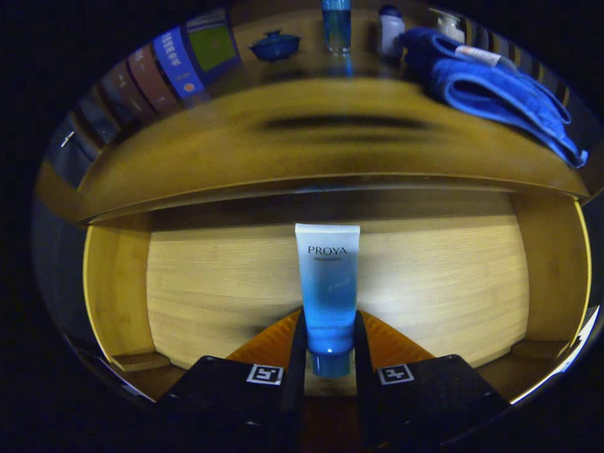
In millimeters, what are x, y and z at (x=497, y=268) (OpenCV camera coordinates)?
(209, 50, 142)

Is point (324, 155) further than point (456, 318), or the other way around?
point (456, 318)

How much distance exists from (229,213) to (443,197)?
9.11 inches

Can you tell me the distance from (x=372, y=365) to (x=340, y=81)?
19.8cm

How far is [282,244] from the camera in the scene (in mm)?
194

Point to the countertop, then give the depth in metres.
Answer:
[302, 151], 0.084 metres

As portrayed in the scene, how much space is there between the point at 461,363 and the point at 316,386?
0.526 feet

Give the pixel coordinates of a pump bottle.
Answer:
[448, 24]

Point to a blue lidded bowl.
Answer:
(275, 44)

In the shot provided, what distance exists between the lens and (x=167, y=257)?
0.706ft

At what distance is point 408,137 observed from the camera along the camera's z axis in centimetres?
7.9

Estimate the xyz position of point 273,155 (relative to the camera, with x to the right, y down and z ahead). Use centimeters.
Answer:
(-1.4, -3.6, 8.6)

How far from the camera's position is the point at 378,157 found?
3.00 inches

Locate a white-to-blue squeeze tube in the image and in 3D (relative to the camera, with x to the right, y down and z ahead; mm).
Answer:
(328, 283), at (14, 37, 113)

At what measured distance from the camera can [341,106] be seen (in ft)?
0.316

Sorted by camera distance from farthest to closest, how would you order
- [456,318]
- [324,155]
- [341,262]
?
1. [456,318]
2. [341,262]
3. [324,155]

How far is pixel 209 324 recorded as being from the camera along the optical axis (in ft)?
0.593

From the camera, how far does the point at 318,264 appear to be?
11.2 cm

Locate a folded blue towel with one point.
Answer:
[491, 88]

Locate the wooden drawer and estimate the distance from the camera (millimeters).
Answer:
(208, 289), 193 millimeters

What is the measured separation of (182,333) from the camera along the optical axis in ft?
0.599

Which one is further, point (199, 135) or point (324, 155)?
point (199, 135)

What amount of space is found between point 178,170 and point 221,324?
17.1cm
